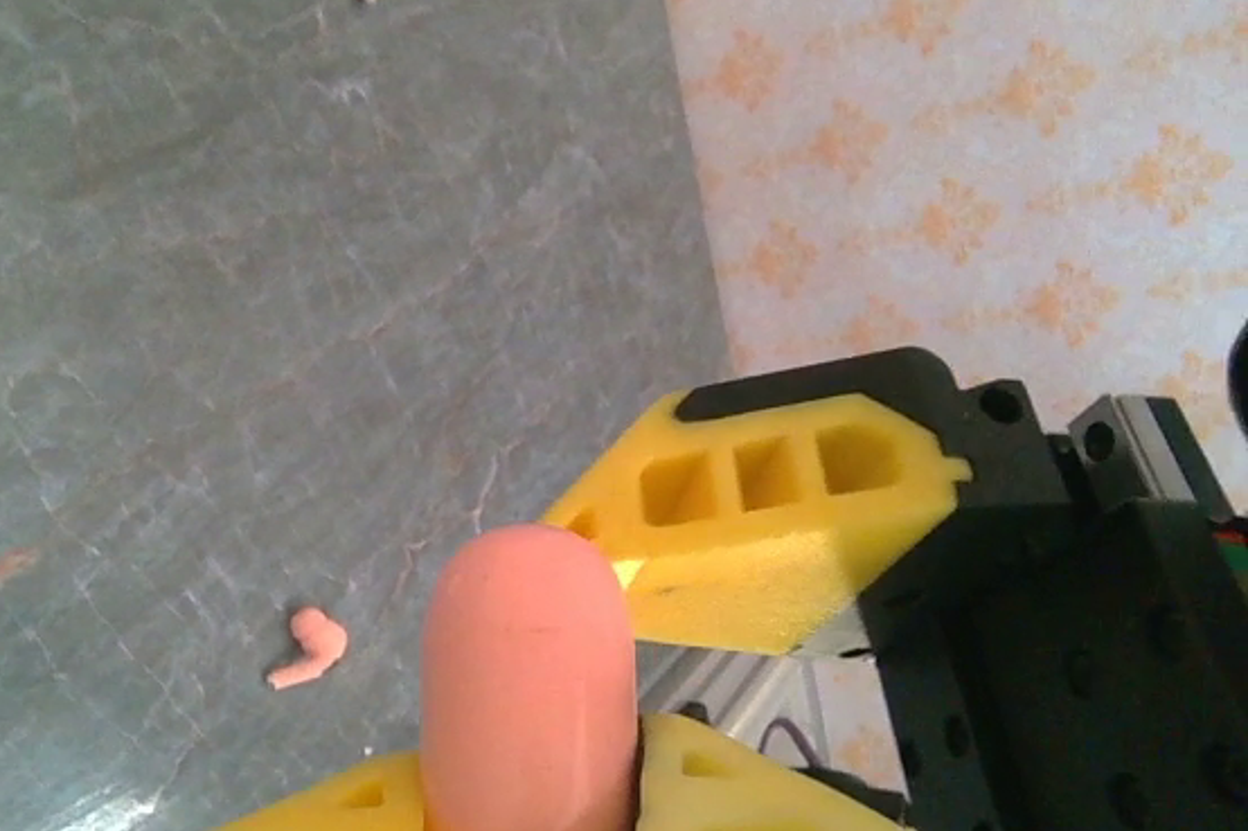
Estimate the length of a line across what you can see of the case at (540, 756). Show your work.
True span ≈ 1.9 cm
Edge pixels: (420, 756), (636, 756)
Span in pixels = 636 - 420 = 216 px
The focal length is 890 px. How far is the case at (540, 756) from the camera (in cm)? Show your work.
Depth = focal length × true span / span in pixels = 890 × 1.9 / 216 = 7.8 cm
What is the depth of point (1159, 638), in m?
0.107
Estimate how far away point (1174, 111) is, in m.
0.532
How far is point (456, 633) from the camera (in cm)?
8.1
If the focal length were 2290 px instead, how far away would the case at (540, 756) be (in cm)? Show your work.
Depth = focal length × true span / span in pixels = 2290 × 1.9 / 216 = 20.1 cm
